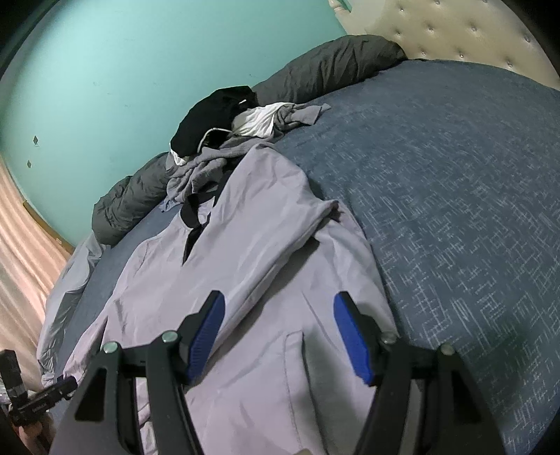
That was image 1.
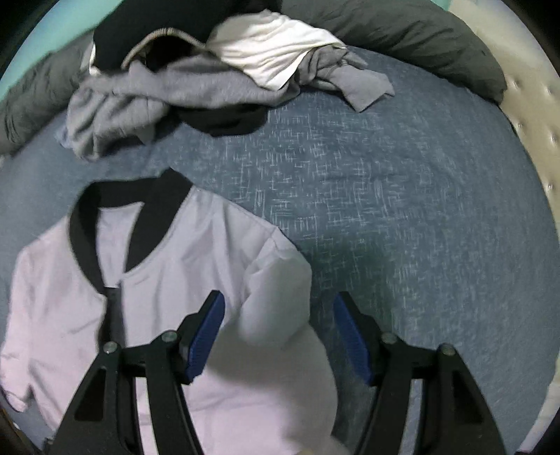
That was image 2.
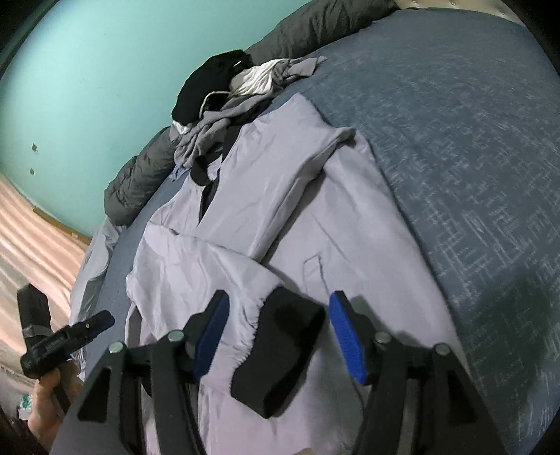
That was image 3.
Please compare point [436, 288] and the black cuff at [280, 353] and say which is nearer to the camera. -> Point [436, 288].
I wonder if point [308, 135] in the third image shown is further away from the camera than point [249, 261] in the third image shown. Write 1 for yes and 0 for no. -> 1
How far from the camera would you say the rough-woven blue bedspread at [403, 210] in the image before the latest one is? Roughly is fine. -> ~22 cm.
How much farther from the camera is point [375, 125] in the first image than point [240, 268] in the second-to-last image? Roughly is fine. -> 18 cm.
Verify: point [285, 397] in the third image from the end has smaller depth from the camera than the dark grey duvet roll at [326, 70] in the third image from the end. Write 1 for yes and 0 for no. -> 1
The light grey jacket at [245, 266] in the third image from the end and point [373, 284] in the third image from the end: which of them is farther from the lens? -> The light grey jacket at [245, 266] in the third image from the end.
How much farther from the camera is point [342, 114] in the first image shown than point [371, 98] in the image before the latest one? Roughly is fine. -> 22 cm.
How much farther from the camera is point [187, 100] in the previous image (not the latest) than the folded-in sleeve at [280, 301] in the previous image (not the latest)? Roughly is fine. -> ~6 cm.
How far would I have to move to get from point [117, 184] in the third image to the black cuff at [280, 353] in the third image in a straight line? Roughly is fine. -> ~129 cm.
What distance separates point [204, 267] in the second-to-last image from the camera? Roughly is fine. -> ~17 cm.
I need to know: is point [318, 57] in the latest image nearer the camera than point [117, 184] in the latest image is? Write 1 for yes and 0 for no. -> 1
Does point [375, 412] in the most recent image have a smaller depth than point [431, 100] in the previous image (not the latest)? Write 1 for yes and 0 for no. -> 1
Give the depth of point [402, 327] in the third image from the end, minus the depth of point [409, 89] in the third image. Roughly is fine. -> -8 cm.
